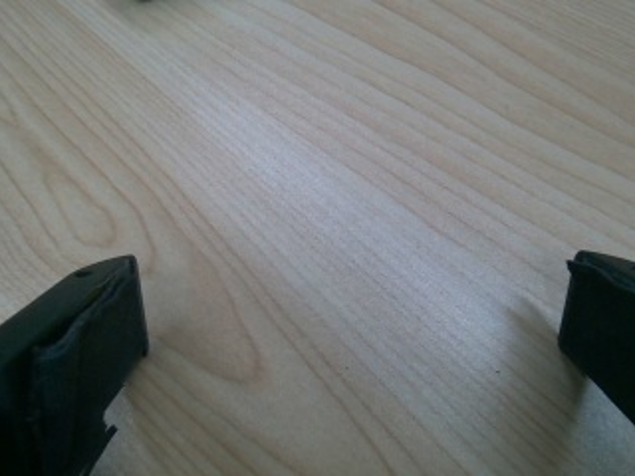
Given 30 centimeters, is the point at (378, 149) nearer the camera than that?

Yes.

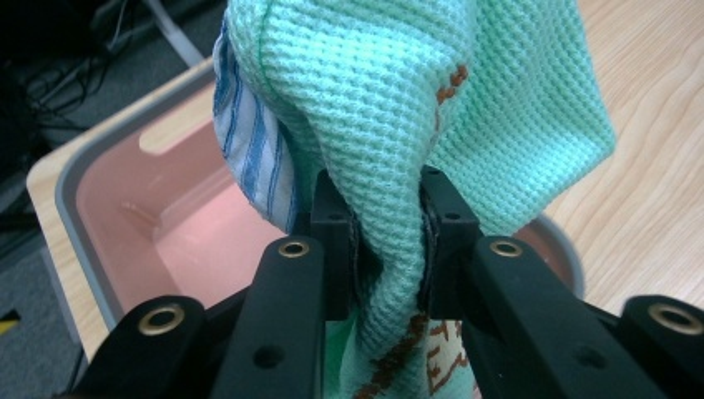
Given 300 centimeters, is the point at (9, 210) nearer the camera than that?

Yes.

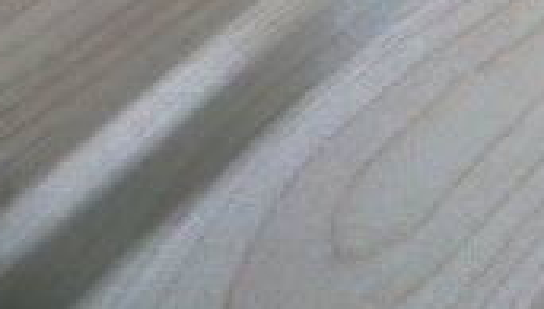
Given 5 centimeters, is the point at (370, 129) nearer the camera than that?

No.

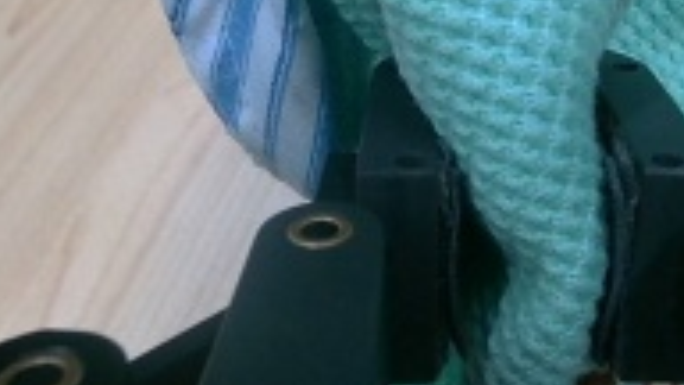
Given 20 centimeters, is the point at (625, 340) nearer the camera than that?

Yes.

